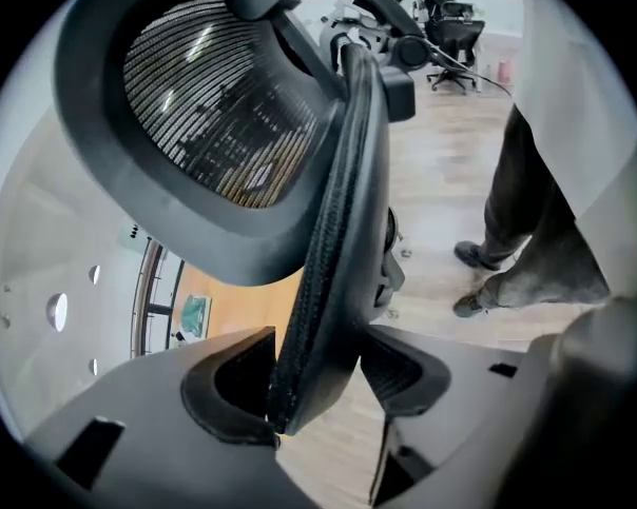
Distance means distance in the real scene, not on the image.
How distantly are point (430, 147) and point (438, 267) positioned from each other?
1100 mm

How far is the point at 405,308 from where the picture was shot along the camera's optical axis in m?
0.912

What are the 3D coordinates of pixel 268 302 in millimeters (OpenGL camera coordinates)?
(-137, -133, -416)

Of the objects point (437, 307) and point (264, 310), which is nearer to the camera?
point (264, 310)

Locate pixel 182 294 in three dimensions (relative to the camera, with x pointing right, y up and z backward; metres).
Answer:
(-0.834, -0.250, -0.794)

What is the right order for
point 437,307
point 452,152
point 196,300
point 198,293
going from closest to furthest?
point 196,300
point 198,293
point 437,307
point 452,152

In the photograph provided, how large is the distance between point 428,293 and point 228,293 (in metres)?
1.075

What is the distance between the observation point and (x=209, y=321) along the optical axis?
21.48 inches

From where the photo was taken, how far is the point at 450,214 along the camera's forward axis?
2.957 feet

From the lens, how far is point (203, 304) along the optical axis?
530 millimetres

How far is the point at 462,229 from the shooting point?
841 millimetres

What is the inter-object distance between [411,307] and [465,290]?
13.96 inches

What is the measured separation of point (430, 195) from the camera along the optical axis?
3.300ft

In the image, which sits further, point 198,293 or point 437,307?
point 437,307

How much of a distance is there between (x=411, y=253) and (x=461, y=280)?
1.196 ft

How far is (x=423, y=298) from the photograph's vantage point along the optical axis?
87.3cm

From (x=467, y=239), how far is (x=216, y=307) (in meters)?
1.428

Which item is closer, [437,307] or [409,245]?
[437,307]

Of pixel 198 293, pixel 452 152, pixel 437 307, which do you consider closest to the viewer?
pixel 198 293

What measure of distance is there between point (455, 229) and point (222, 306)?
4.495 feet

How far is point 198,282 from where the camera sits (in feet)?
2.292

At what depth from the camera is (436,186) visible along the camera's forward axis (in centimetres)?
100.0

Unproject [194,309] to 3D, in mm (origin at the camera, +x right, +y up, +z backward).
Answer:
(-477, -213, -507)
